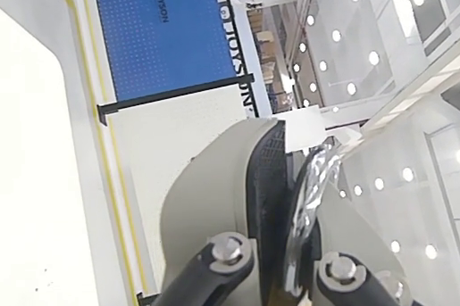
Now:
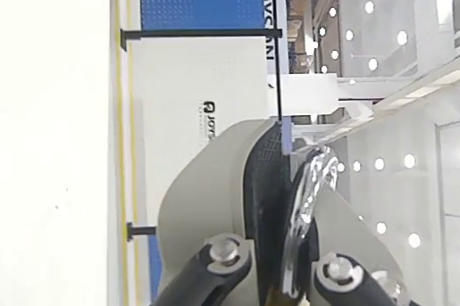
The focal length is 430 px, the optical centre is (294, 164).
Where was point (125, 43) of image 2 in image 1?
[104, 117]
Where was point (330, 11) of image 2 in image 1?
[300, 47]
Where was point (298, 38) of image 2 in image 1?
[275, 79]
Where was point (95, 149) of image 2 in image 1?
[71, 225]
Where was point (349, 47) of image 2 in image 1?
[325, 77]
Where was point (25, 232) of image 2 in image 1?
out of view
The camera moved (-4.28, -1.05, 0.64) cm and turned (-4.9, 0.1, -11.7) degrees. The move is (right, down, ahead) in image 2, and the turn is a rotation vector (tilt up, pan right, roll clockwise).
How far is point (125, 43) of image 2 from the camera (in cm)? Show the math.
In image 1: (104, 117)
Lens distortion: small
With the camera's turn undone = (104, 117) rotated by (4.9, -0.1, 11.7) degrees = (117, 41)
Shift in x = 117 - 125 = -8 px, too small to triangulate
Depth ≈ 247.0 cm
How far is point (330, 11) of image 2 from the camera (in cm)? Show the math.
In image 1: (300, 47)
Lens distortion: small
With the camera's turn undone = (300, 47) rotated by (4.9, -0.1, 11.7) degrees = (327, 10)
Shift in x = 327 - 330 = -3 px, too small to triangulate
Depth ≈ 854.5 cm
